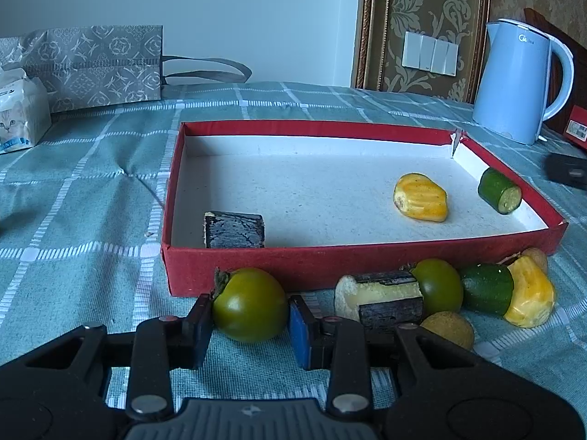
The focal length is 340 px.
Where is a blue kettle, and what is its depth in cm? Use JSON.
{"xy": [518, 83], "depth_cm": 45.7}
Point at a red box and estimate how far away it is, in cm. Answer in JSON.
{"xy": [360, 257], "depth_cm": 17.0}
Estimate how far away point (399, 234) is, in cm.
23.3
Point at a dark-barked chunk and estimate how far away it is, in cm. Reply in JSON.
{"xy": [234, 230], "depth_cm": 17.1}
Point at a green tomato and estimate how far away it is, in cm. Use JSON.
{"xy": [250, 304], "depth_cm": 13.4}
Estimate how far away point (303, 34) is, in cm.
70.3
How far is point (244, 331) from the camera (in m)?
0.135
